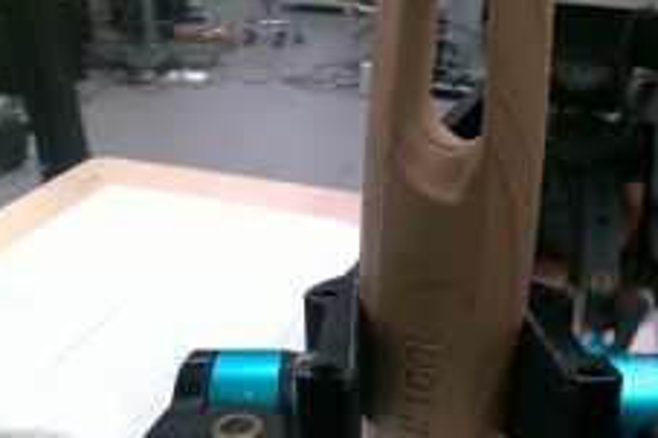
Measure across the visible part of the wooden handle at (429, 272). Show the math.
Physical size ≈ 2.4 cm
Opposite edges: (361, 268), (529, 280)
Size in pixels = √((529 − 361)² + (280 − 268)²) = 168 px
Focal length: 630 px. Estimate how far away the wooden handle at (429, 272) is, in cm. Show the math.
Depth = focal length × physical size ÷ size in pixels = 630 × 2.4 ÷ 168 = 9.0 cm
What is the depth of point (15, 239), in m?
0.525
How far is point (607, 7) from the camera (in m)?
0.165
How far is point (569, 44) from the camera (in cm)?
17.8
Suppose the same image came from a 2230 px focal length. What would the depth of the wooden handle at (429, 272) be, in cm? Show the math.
Depth = focal length × physical size ÷ size in pixels = 2230 × 2.4 ÷ 168 = 31.9 cm
